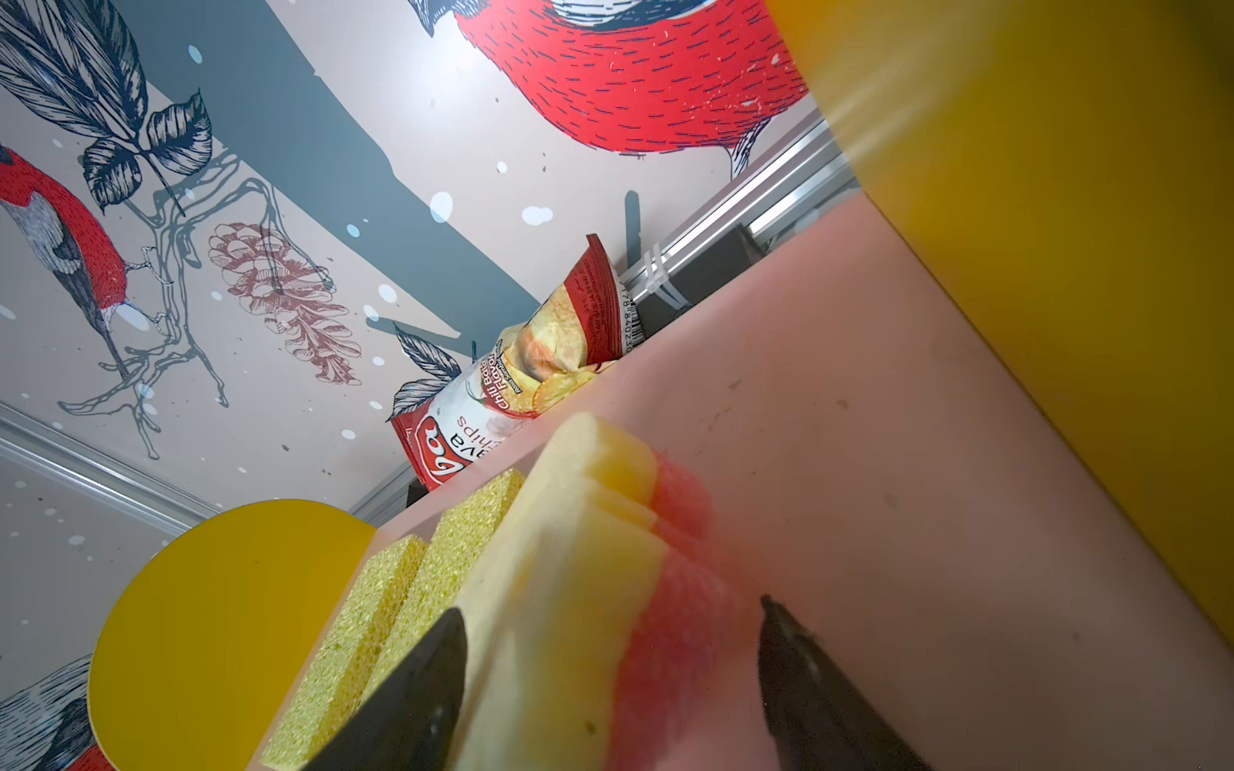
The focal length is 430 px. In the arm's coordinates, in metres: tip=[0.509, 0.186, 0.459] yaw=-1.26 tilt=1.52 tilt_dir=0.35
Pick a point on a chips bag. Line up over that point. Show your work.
Chips bag: pixel (460, 410)
Going straight down, the gripper lands at: (705, 695)
Offset right in the picture ≈ -0.141 m
Offset up in the picture ≈ 0.209 m
Picture right, in the arm's axes = (cos(yaw), sin(yaw)) = (cos(-1.26), sin(-1.26)) = (0.306, -0.952)
Picture up, in the arm's axes = (-sin(yaw), cos(yaw)) = (0.952, 0.306)
Move = offset right × picture right + offset up × picture up = -0.141 × (0.306, -0.952) + 0.209 × (0.952, 0.306) = (0.156, 0.198) m
Goal = tip + move = (0.509, 0.186) + (0.156, 0.198) = (0.665, 0.384) m
Distance to move = √(0.156² + 0.198²) = 0.252 m
Already lined up (within 0.02 m)? 0.252 ≥ 0.02, so no
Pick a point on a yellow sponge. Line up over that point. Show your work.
Yellow sponge: pixel (328, 697)
Going straight down, the gripper lands at: (705, 695)
Offset right in the picture ≈ -0.234 m
Offset up in the picture ≈ 0.071 m
Picture right, in the arm's axes = (cos(yaw), sin(yaw)) = (cos(-1.26), sin(-1.26)) = (0.306, -0.952)
Picture up, in the arm's axes = (-sin(yaw), cos(yaw)) = (0.952, 0.306)
Move = offset right × picture right + offset up × picture up = -0.234 × (0.306, -0.952) + 0.071 × (0.952, 0.306) = (-0.004, 0.244) m
Goal = tip + move = (0.509, 0.186) + (-0.004, 0.244) = (0.505, 0.430) m
Distance to move = √((-0.004)² + 0.244²) = 0.244 m
Already lined up (within 0.02 m)? 0.244 ≥ 0.02, so no
